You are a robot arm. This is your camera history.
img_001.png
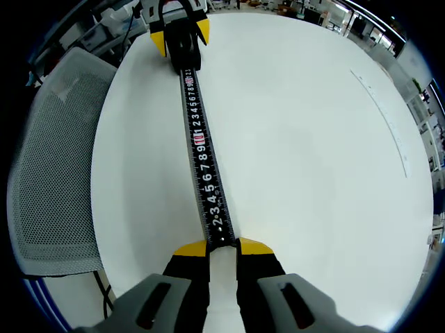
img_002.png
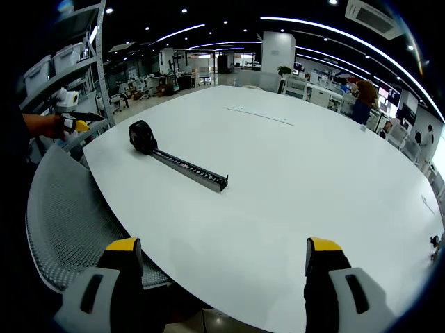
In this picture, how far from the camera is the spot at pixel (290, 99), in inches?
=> 33.9
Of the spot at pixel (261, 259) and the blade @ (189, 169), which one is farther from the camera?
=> blade @ (189, 169)
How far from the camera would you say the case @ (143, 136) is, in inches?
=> 13.0
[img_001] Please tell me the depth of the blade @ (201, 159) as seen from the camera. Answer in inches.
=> 5.2
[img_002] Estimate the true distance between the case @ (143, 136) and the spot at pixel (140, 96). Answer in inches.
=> 226.5
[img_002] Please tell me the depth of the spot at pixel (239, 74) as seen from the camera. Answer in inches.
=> 49.0
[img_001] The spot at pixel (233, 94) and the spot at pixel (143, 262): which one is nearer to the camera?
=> spot at pixel (143, 262)
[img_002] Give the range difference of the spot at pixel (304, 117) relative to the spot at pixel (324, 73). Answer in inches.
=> -125.1
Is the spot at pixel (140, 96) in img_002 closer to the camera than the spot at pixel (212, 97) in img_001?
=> no
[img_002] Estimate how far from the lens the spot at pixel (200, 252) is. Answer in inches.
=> 7.3
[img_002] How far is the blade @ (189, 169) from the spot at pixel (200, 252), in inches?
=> 6.8
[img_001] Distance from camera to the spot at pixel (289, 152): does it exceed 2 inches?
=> yes
